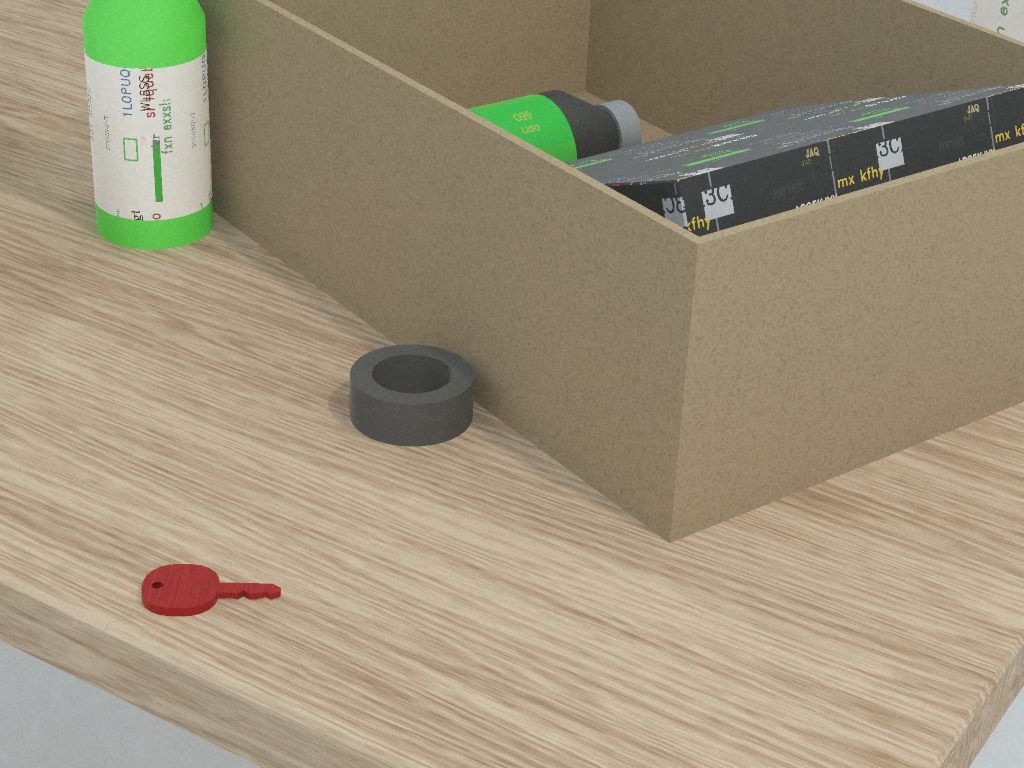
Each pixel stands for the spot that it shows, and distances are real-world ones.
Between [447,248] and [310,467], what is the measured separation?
106mm

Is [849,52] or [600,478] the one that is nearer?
[600,478]

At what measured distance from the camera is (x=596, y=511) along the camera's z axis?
2.358 feet

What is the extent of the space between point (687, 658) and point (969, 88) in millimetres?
349

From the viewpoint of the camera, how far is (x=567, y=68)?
1.082m

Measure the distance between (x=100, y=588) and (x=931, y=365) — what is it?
328 mm

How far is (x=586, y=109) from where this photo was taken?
937 mm

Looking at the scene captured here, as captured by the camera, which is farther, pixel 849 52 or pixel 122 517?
pixel 849 52

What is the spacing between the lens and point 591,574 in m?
0.683

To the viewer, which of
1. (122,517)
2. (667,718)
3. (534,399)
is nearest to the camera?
(667,718)

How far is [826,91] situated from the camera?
0.939m

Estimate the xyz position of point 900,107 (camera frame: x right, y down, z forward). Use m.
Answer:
(0.164, -0.117, 0.813)

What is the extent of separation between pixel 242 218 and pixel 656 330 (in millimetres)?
306

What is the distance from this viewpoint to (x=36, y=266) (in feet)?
2.887

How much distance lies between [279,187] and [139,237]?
0.241 feet

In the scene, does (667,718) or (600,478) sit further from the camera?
(600,478)

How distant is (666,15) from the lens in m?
1.022

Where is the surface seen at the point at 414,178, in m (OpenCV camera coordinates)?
(-0.039, -0.083, 0.780)

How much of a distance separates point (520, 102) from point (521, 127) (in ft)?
0.067

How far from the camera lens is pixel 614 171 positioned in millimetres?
775

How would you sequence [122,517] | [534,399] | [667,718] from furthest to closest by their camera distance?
[534,399] > [122,517] > [667,718]

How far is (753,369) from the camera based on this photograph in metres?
0.689

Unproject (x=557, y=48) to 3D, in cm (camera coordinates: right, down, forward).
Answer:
(2.5, -18.6, 107.1)
